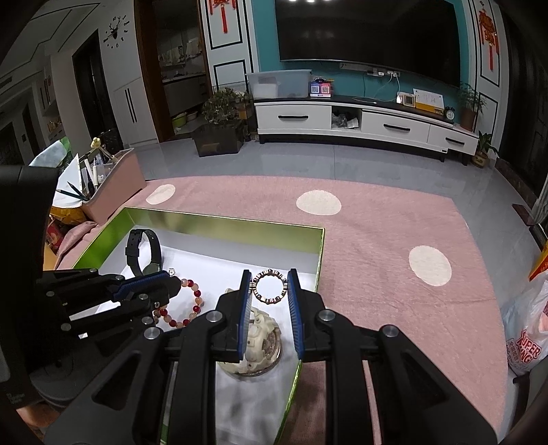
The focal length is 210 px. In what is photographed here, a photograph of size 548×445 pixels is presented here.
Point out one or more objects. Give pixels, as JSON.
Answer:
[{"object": "small segmented metal ring bracelet", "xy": [269, 287]}]

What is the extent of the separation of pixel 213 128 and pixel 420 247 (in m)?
1.699

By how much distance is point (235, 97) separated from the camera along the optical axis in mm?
1591

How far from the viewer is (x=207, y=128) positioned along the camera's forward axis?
1600mm

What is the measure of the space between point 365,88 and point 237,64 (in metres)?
1.170

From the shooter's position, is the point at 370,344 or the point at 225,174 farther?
the point at 225,174

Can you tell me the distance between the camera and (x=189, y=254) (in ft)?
0.892

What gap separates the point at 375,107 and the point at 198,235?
161.2cm

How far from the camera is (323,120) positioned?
1.466 m

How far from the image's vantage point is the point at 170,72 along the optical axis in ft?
8.934

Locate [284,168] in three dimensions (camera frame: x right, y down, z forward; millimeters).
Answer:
(90, -358, 1375)

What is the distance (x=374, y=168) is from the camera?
1.305m

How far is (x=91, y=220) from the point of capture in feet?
1.195

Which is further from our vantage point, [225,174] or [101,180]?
[225,174]

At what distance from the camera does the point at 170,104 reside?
2432mm

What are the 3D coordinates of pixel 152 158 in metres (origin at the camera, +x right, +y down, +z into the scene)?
(-1.235, -0.666, 1.890)

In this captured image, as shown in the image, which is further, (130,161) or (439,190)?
(439,190)

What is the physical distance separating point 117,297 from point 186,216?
0.420 ft
